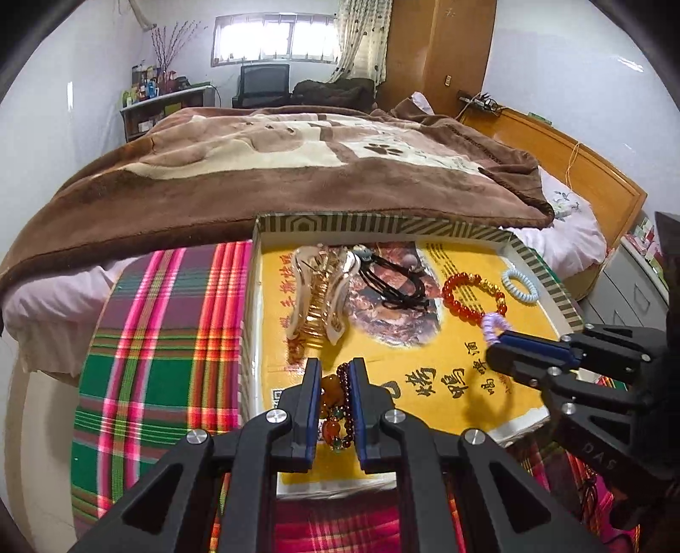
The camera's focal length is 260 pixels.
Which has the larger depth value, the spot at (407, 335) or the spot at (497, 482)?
The spot at (407, 335).
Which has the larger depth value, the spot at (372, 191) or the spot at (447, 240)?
The spot at (372, 191).
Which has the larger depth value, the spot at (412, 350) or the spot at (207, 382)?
The spot at (412, 350).
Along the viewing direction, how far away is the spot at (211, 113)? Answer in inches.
41.1 in.
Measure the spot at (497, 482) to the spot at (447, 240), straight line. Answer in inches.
11.2 in.
